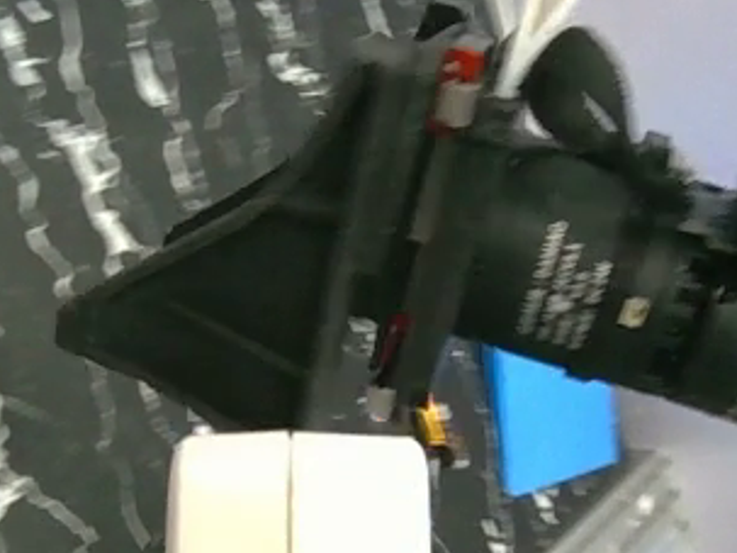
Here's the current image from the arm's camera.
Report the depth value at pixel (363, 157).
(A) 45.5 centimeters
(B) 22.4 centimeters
B
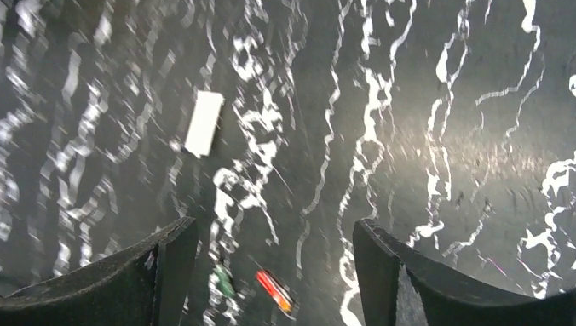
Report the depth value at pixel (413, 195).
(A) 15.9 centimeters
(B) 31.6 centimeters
B
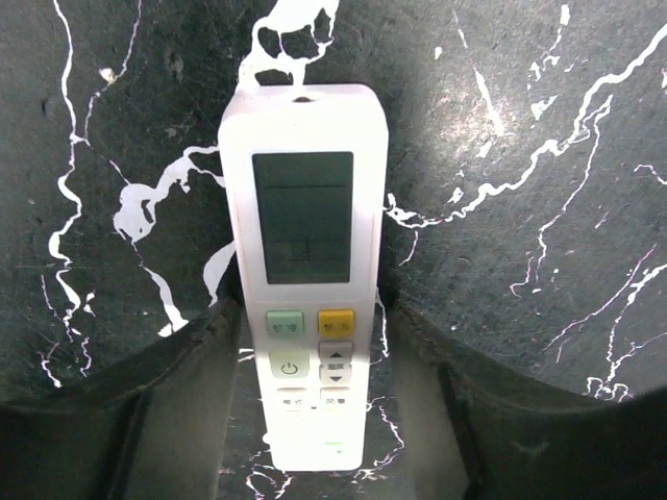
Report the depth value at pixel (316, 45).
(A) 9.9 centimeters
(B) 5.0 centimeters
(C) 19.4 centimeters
A
